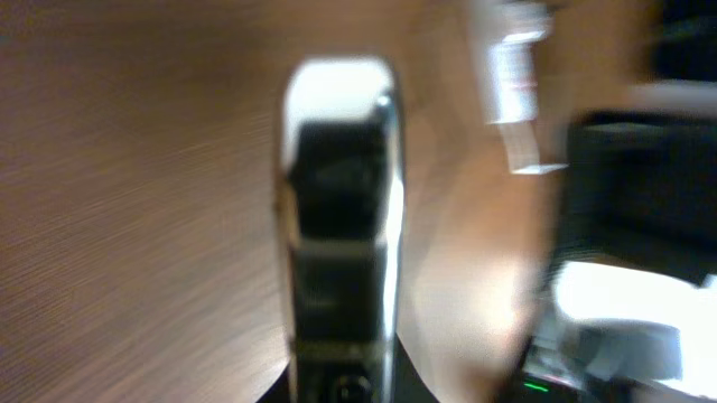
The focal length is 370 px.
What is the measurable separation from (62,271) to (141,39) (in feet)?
0.359

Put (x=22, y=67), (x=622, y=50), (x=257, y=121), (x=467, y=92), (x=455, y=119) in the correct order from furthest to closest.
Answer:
(x=622, y=50)
(x=467, y=92)
(x=455, y=119)
(x=257, y=121)
(x=22, y=67)

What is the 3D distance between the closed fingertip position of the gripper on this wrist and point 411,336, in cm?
24.7

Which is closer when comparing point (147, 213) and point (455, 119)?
point (147, 213)

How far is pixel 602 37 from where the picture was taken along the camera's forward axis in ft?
2.331

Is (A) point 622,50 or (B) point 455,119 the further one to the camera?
(A) point 622,50

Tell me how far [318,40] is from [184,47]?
0.326 feet

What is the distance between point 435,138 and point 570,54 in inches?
23.03

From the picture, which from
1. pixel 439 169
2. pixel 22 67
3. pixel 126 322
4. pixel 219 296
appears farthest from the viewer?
pixel 439 169

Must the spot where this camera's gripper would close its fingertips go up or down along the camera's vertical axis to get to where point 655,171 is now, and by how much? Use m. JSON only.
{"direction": "up", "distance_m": 0.045}

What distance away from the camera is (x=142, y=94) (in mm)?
170

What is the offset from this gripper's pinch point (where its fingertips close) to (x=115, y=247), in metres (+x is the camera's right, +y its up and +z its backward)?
(-0.106, 0.014, -0.064)

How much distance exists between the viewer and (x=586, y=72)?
744 millimetres

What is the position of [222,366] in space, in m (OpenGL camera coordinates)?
(-0.073, -0.088, -0.193)

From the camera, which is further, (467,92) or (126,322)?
(467,92)

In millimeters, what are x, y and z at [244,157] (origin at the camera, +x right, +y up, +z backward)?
(-65, 26, -209)

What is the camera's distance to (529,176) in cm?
58.5

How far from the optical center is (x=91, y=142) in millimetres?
154

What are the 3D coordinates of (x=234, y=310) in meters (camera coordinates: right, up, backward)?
(-0.068, -0.060, -0.200)

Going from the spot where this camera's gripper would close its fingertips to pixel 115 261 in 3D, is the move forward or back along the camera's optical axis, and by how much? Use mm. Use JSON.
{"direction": "forward", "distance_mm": 64}

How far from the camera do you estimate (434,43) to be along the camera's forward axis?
37.6 cm

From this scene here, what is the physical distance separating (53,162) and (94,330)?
0.072m

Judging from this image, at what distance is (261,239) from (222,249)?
2.5 centimetres

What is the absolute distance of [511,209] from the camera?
20.41 inches

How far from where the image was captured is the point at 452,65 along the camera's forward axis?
0.404m

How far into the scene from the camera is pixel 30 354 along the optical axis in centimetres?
13.7

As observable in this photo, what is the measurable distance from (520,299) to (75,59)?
1.846ft
